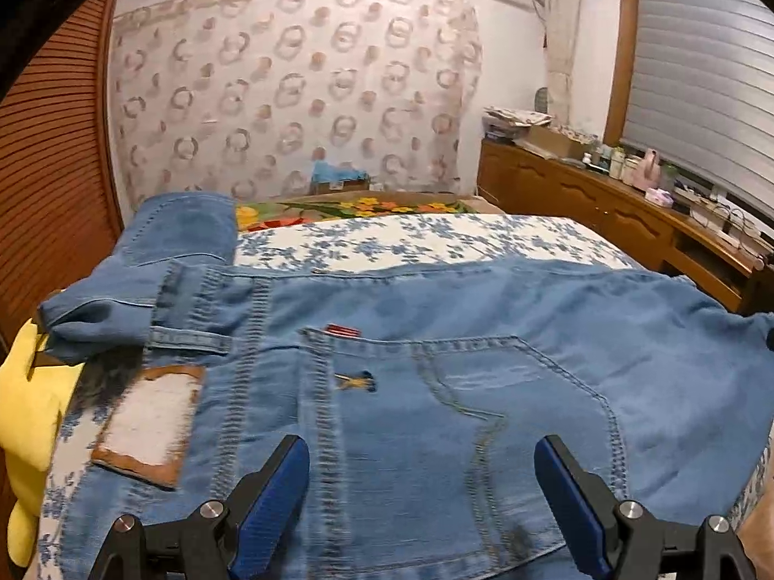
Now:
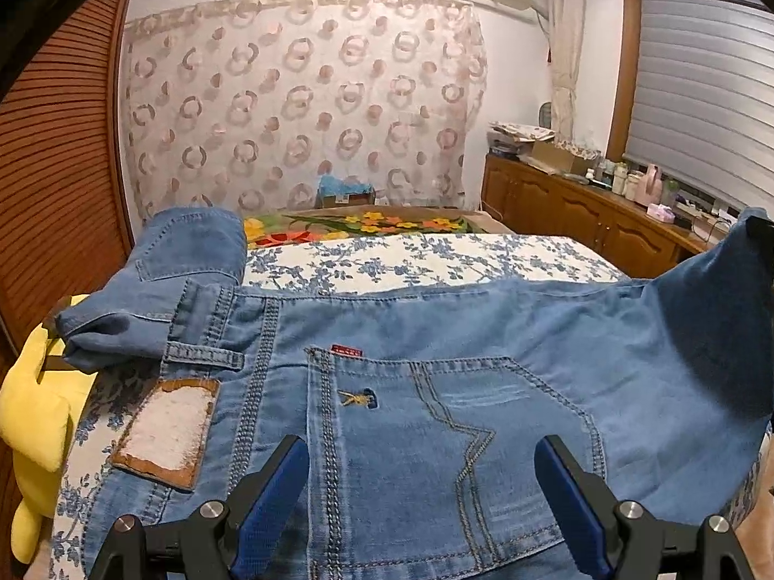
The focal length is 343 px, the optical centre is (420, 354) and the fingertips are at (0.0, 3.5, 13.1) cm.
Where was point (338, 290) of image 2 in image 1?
[333, 269]
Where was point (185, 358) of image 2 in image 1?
[169, 343]
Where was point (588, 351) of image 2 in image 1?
[599, 330]
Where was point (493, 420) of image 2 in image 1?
[504, 403]
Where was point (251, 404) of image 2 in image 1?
[239, 390]
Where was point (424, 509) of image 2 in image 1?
[433, 504]
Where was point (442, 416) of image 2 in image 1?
[448, 399]
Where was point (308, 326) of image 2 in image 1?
[301, 305]
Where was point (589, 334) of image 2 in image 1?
[599, 313]
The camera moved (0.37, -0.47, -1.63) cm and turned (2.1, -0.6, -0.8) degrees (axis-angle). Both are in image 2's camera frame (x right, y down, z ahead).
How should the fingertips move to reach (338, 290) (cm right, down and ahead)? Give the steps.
Same point in image 1: (333, 269)
Lens distortion: small
With the camera's turn undone = (333, 269) rotated by (-2.1, 0.6, 0.8) degrees = (339, 281)
Disparity in y = 281 - 290 = -9 px, too small to triangulate
Estimated depth: about 31.6 cm
Right of the camera: about -7.8 cm
Down from the camera: about -6.0 cm
From the fingertips = (right, down, depth) - fingertips = (-7.8, -6.0, 31.6) - (0.0, 3.5, 13.1) = (-7.8, -9.5, 18.5) cm
Between the fingers? no
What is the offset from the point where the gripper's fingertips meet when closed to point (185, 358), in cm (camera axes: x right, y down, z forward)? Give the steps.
Same point in image 1: (169, 343)
Lens distortion: too large to triangulate
Estimated depth: about 17.1 cm
Right of the camera: about -14.2 cm
Down from the camera: about 0.3 cm
From the fingertips = (right, down, depth) - fingertips = (-14.2, 0.3, 17.1) - (0.0, 3.5, 13.1) = (-14.2, -3.2, 4.0) cm
Between the fingers? no
